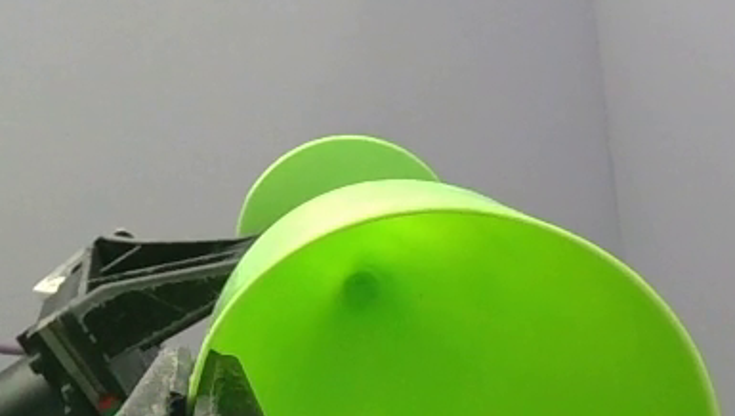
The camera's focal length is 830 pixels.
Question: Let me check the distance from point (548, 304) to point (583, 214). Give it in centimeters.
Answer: 74.7cm

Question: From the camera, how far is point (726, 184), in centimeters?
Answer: 79.7cm

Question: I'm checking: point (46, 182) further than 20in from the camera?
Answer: yes

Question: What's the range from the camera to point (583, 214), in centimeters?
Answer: 87.7cm

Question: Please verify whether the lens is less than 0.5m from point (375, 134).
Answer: no

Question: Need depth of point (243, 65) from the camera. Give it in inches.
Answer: 27.6in

